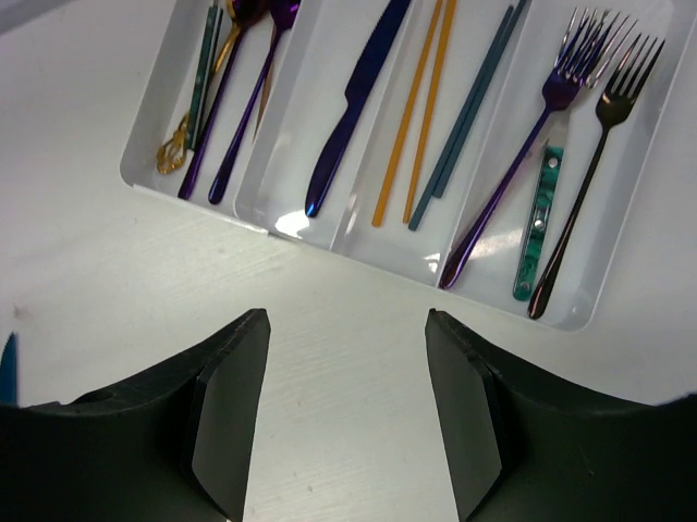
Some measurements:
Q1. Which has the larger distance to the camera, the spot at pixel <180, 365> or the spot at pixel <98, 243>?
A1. spot at pixel <98, 243>

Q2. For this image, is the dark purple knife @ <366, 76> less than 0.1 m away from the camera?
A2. nope

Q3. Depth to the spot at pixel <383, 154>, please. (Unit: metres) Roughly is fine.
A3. 0.34

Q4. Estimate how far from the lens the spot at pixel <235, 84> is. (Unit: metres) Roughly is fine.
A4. 0.36

